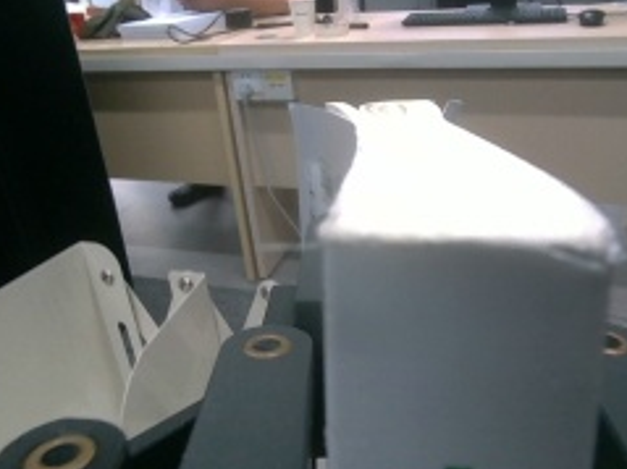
| direct distance the book at (463, 334)–the surface at (617, 433) | 0.02 m |
| depth at the book at (463, 334) | 0.06 m |
| line length the surface at (64, 87) to the surface at (565, 37) | 1.14 m |
| true distance the surface at (226, 399) to the surface at (27, 90) | 1.46 m |
| more remote of the surface at (565, 37) and the surface at (617, 433) | the surface at (565, 37) |
| the surface at (226, 399) compared to the surface at (27, 90), nearer | the surface at (226, 399) |
